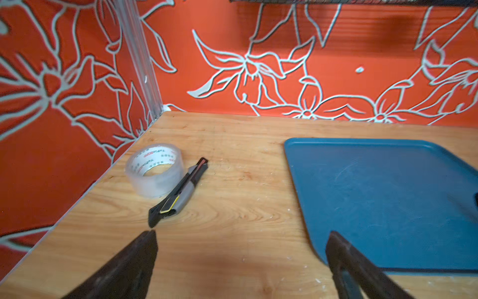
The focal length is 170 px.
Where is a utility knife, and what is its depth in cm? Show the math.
Position in the image: (181, 191)
Edge pixels: (173, 188), (187, 201)
Span in pixels = sqrt((187 - 173)**2 + (201 - 188)**2) = 19 px
True span ~ 3.3 cm
Distance from the camera = focal length * true span / span in pixels = 170 * 3.3 / 19 = 29.5 cm
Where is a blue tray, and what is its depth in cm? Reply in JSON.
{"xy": [382, 202], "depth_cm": 28.4}
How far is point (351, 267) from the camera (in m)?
0.073
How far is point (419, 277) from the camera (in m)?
0.206
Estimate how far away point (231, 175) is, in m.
0.335
